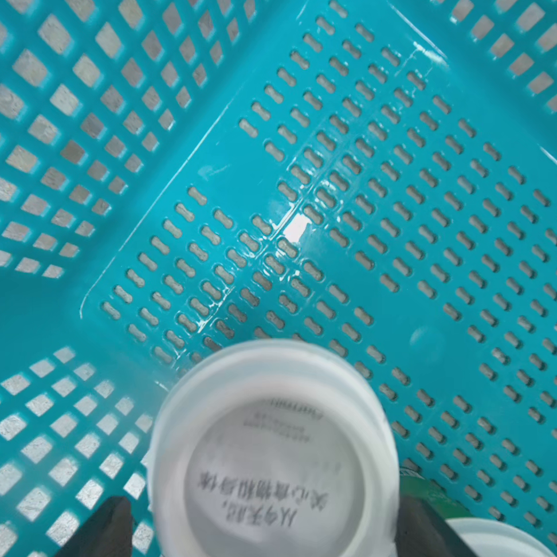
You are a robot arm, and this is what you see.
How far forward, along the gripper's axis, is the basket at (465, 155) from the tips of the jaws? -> Approx. 5.0 in.
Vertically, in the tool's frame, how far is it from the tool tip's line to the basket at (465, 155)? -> Up by 2.4 in.
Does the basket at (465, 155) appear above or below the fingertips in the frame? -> Above.
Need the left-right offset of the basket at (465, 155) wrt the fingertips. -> Right by 3.6 in.
